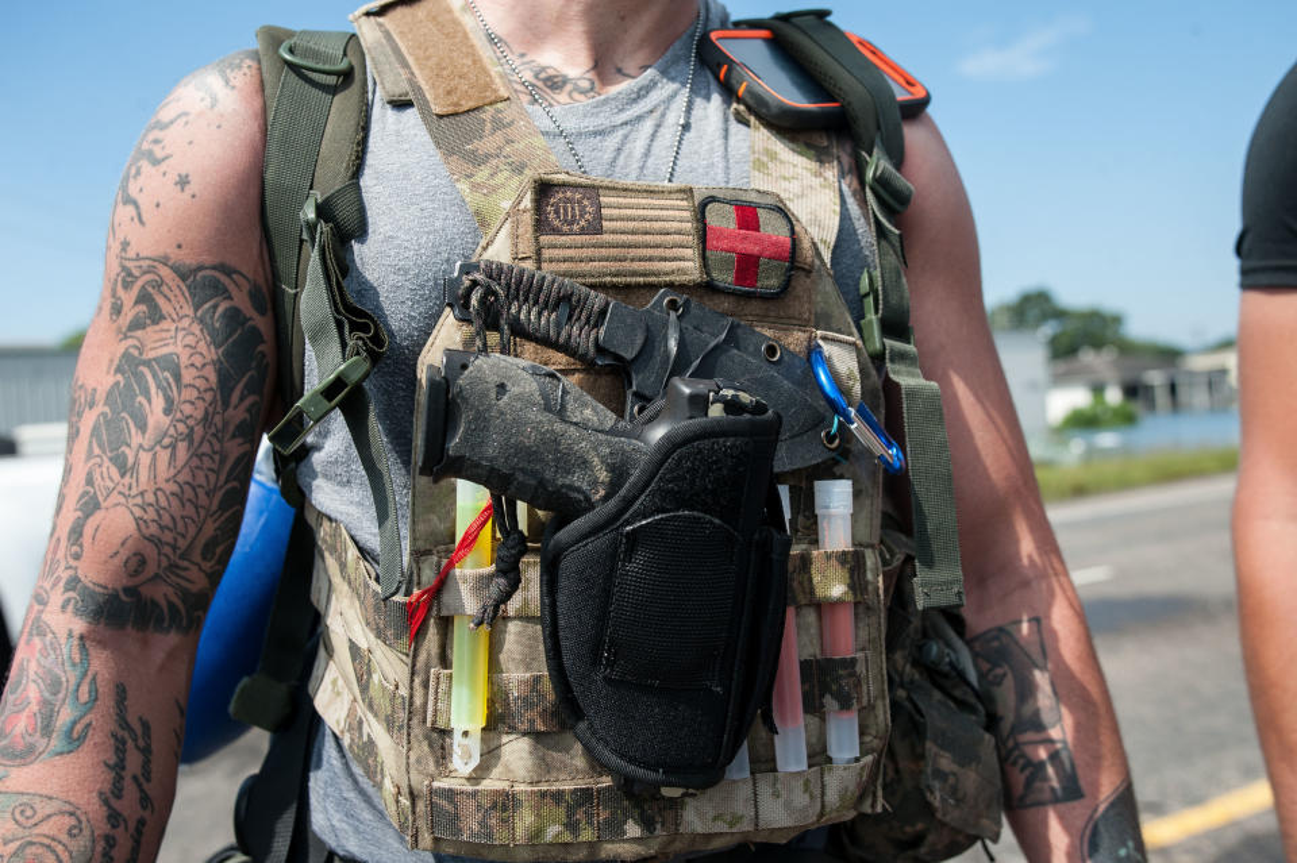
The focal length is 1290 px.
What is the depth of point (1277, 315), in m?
0.834
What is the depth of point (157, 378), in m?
0.670
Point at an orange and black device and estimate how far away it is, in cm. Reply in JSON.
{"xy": [791, 80], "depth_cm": 80.3}
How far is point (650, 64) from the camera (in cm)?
80.1
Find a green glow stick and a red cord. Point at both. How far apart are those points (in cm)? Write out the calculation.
Green glow stick: at (469, 642), depth ≈ 65.6 cm
Red cord: at (458, 555), depth ≈ 65.2 cm
Difference across the image ≈ 4.4 cm
Depth difference = 65.6 − 65.2 = 0.4 cm
Total distance = √(difference across the image² + depth difference²) = √(4.4² + 0.4²) = 4.4 cm
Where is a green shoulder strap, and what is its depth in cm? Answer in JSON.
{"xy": [311, 308], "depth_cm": 65.7}
